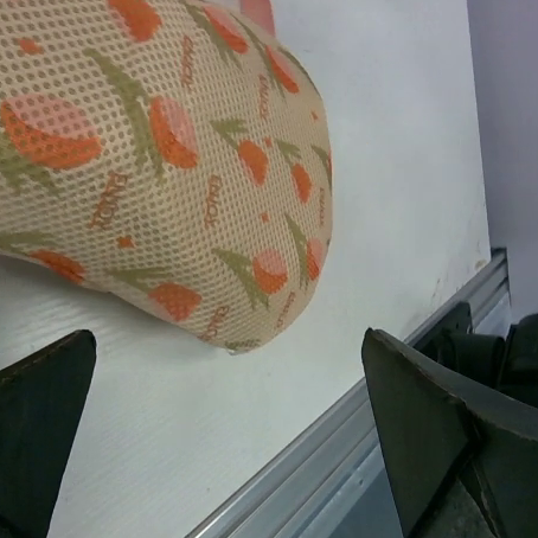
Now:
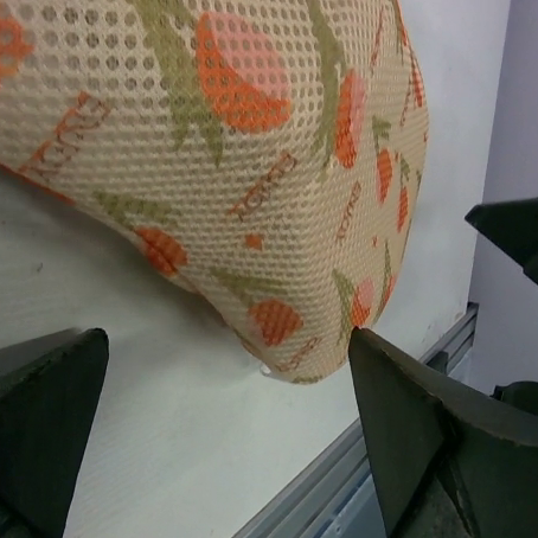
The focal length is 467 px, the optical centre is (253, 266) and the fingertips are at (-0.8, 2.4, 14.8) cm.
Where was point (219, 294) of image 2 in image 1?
[119, 288]
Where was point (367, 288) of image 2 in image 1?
[273, 257]
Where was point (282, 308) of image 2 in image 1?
[177, 288]
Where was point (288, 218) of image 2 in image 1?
[143, 218]
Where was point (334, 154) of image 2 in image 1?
[166, 162]
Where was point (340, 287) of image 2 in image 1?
[229, 261]
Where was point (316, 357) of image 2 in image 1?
[235, 323]
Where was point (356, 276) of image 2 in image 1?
[248, 249]
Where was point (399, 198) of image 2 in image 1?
[292, 175]
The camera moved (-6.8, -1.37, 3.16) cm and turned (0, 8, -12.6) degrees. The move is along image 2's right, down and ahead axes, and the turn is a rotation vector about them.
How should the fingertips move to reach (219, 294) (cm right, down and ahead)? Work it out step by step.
Same point in image 1: (119, 288)
Lens distortion: small
With the camera's turn undone = (119, 288) rotated by (0, -8, 12.6) degrees = (44, 250)
Disparity in x = 44 - 219 = -175 px
Pixels from centre = 44 - 253 = -209 px
Depth = (focal length · move right - pixels from centre · move ahead) / disparity = (467 · (-6.8) - (-209) · 3.16) / (-175) = (-3175.6 - (-660.44)) / (-175) = -2515.16 / (-175) = 14.4 cm
Right of the camera = (x - centre x) · depth / focal length = (219 - 253) · 14.4 / 467 = -1.0 cm
Down from the camera = (y - centre y) · depth / focal length = (294 - 266) · 14.4 / 467 = 0.9 cm
Offset = (right, down, depth) - fingertips = (-1.0, 0.9, 14.4) - (-0.8, 2.4, 14.8) = (-0.2, -1.5, -0.4) cm
Would the fingertips close on that exact spot? maybe
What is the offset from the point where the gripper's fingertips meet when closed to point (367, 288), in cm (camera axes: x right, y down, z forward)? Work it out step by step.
Same point in image 1: (273, 257)
Lens distortion: small
With the camera's turn undone = (273, 257) rotated by (0, -8, 12.6) degrees = (210, 254)
Disparity in x = 210 - 367 = -157 px
Pixels from centre = 210 - 253 = -43 px
Depth = (focal length · move right - pixels from centre · move ahead) / disparity = (467 · (-6.8) - (-43) · 3.16) / (-157) = (-3175.6 - (-135.88)) / (-157) = -3039.72 / (-157) = 19.4 cm
Right of the camera = (x - centre x) · depth / focal length = (367 - 253) · 19.4 / 467 = 4.7 cm
Down from the camera = (y - centre y) · depth / focal length = (288 - 266) · 19.4 / 467 = 0.9 cm
Offset = (right, down, depth) - fingertips = (4.7, 0.9, 19.4) - (-0.8, 2.4, 14.8) = (5.5, -1.5, 4.6) cm
Would the fingertips close on that exact spot? no
